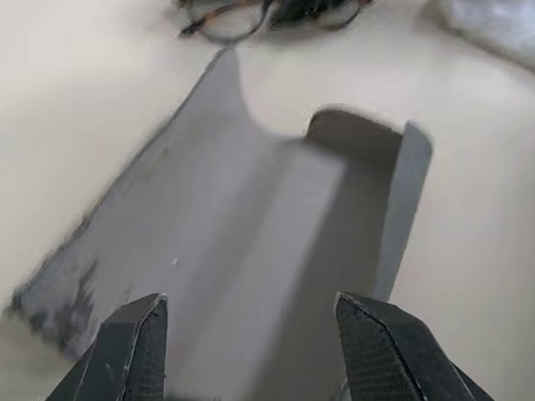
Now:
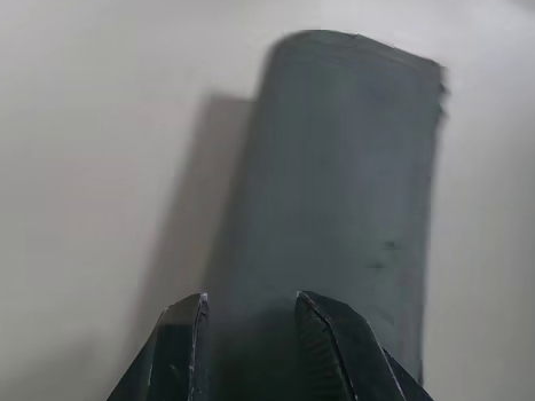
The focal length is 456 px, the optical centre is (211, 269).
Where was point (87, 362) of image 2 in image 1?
[177, 323]
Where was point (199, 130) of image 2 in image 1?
[264, 180]
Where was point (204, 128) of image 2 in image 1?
[267, 179]
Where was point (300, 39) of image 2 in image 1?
[334, 115]
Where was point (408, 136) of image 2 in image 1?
[414, 174]
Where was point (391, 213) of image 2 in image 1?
[399, 222]
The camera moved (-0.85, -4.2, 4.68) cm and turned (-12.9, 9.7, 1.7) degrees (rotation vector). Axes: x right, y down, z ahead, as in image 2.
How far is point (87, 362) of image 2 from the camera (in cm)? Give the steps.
Match in image 1: (177, 323)
Lens distortion: small
Without the rotation = (177, 323) rotated by (12.9, -9.7, -1.7) degrees = (98, 222)
Parallax in y = 222 - 362 = -140 px
Pixels from centre = 222 - 269 = -47 px
Depth = (focal length * move down - pixels from centre * move ahead) / parallax = (456 * (-4.2) - (-47) * 4.68) / (-140) = (-1915.2 - (-219.96)) / (-140) = -1695.24 / (-140) = 12.1 cm
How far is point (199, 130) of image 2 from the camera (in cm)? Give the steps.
Match in image 1: (264, 180)
Lens distortion: small
Without the rotation = (264, 180) rotated by (12.9, -9.7, -1.7) degrees = (183, 67)
Parallax in y = 67 - 130 = -63 px
Pixels from centre = 67 - 269 = -202 px
Depth = (focal length * move down - pixels from centre * move ahead) / parallax = (456 * (-4.2) - (-202) * 4.68) / (-63) = (-1915.2 - (-945.36)) / (-63) = -969.84 / (-63) = 15.4 cm
